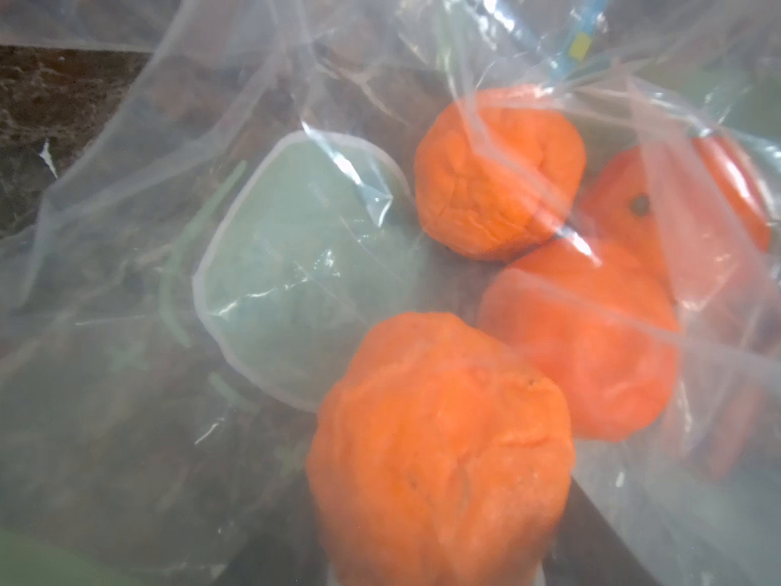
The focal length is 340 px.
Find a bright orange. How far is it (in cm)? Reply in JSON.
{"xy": [440, 458], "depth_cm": 6.9}
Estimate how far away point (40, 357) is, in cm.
12.6
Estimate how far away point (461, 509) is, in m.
0.07
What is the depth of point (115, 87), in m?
0.16
